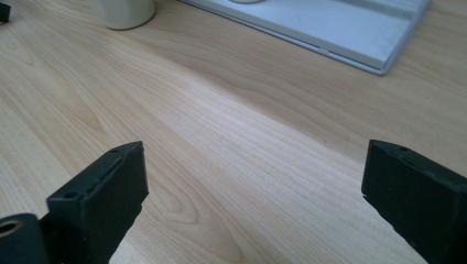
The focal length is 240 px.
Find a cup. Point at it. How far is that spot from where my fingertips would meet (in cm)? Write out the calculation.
Where the fingertips would meet: pixel (252, 145), depth ≈ 11.2 cm
Cup: pixel (123, 13), depth ≈ 27.2 cm
Forward = object depth - fingertip depth = 27.2 - 11.2 = 16.0 cm
Right of the fingertips ≈ -13.4 cm
Down from the fingertips ≈ -14.2 cm
Total distance = √(forward² + right² + down²) = √(16.0² + (-13.4)² + (-14.2)²) = 25.2 cm
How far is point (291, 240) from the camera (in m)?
0.14
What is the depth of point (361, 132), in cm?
18.4
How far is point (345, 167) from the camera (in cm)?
16.9
